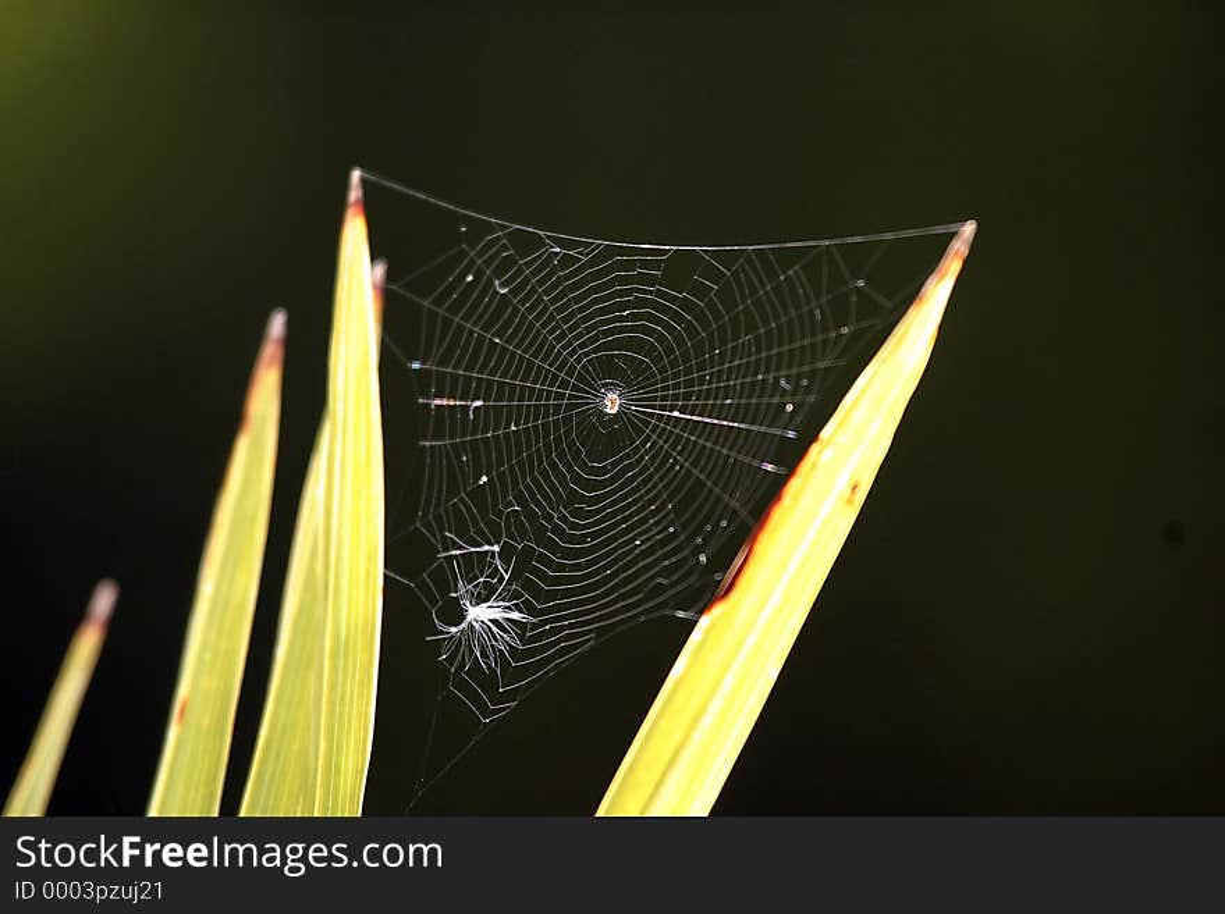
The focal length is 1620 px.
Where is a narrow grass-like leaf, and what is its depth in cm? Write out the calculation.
Position in the image: (354, 526)
Edges: (343, 810), (359, 175)
Size in pixels = √((359 − 343)² + (810 − 175)²) = 635 px
Physical size ≈ 12.0 cm
Depth = focal length × physical size / size in pixels = 1620 × 12.0 / 635 = 30.6 cm
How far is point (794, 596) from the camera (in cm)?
29.9
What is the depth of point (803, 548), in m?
0.30
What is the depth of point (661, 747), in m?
0.30
